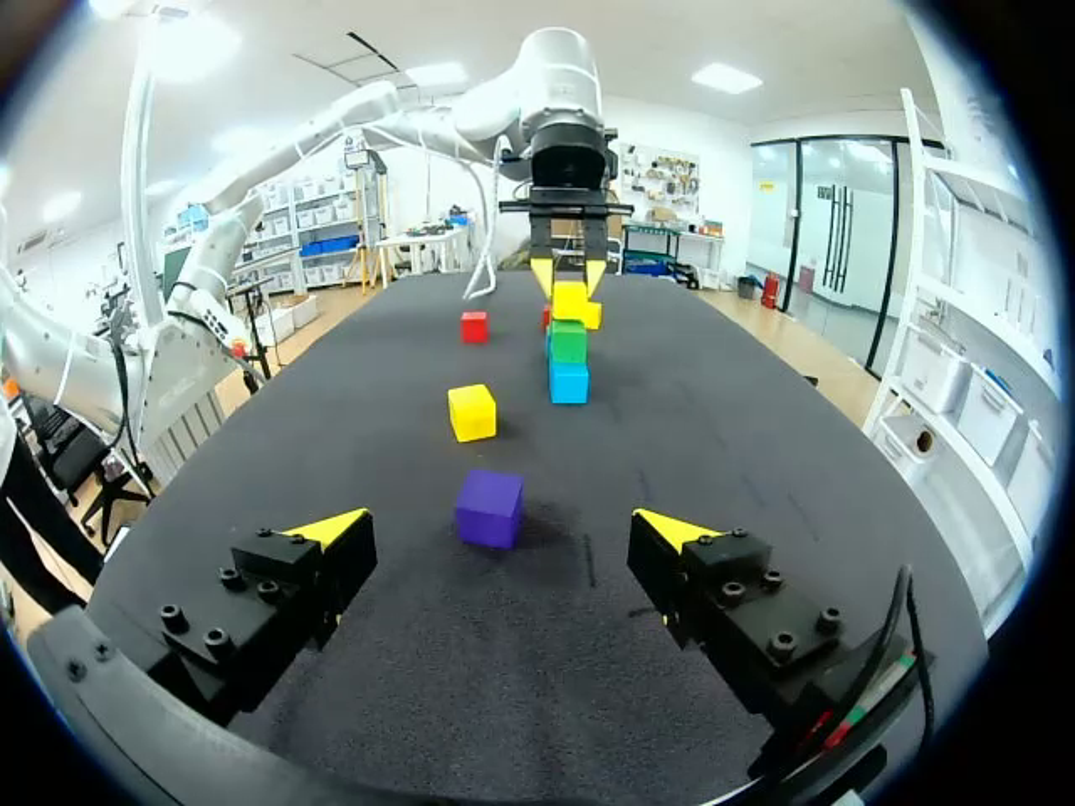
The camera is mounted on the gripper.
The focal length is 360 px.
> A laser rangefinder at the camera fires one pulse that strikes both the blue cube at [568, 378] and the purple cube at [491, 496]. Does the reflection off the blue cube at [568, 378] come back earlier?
no
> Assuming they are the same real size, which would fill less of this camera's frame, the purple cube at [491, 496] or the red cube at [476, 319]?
the red cube
